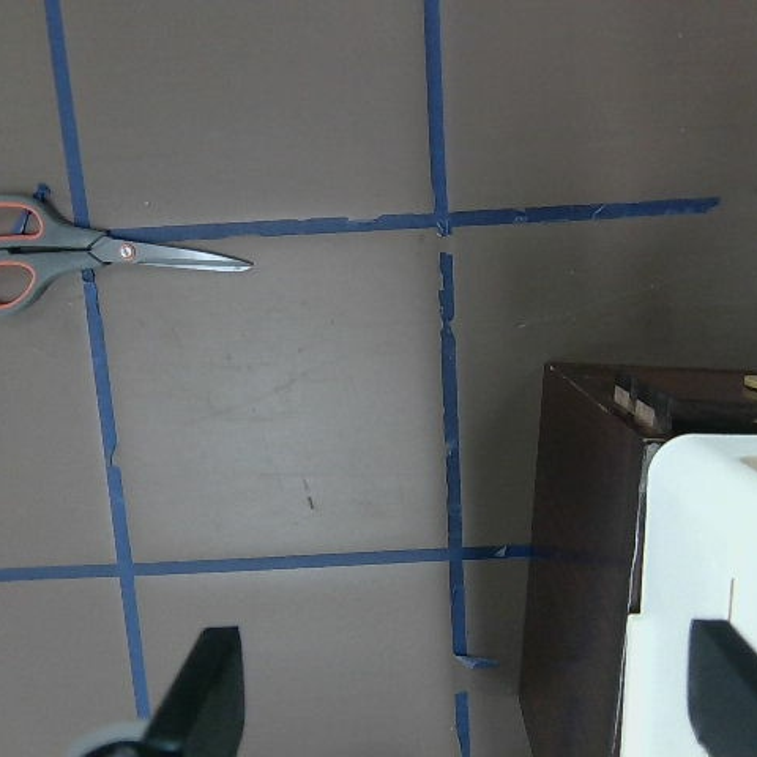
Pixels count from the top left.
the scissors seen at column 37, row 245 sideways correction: 256 mm to the left
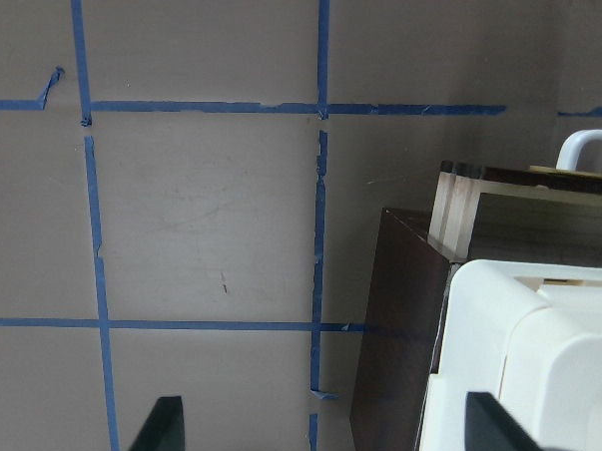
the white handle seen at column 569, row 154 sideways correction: 247 mm to the right
